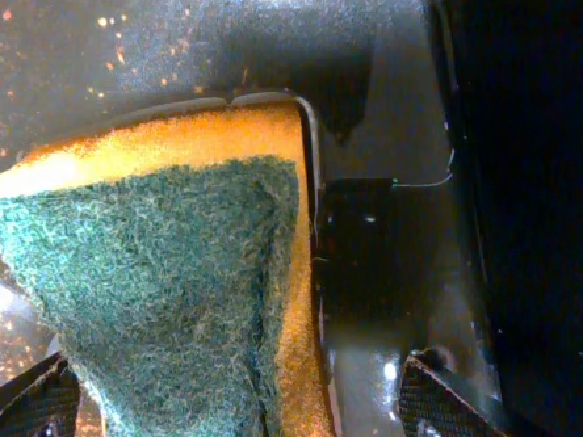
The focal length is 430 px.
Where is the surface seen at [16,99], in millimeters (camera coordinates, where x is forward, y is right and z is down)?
(79, -55, -24)

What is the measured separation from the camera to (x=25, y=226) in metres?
0.06

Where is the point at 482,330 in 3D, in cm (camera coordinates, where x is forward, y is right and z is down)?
(9.8, 4.1, 2.4)

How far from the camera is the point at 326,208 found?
0.09m

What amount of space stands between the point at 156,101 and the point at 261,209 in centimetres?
3.7

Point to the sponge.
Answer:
(151, 274)

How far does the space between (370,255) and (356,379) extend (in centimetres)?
3.2

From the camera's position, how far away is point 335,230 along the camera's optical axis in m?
0.09

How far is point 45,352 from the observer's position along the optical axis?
9.9 centimetres

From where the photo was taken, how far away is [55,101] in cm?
7.9

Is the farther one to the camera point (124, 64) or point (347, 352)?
point (347, 352)

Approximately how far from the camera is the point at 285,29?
0.254ft

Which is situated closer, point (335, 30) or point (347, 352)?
point (335, 30)

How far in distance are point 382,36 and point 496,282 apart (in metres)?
0.05

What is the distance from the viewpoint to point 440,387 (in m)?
0.08

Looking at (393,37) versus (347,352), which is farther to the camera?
(347,352)

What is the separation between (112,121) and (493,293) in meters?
0.09

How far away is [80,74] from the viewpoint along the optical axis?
7.8cm
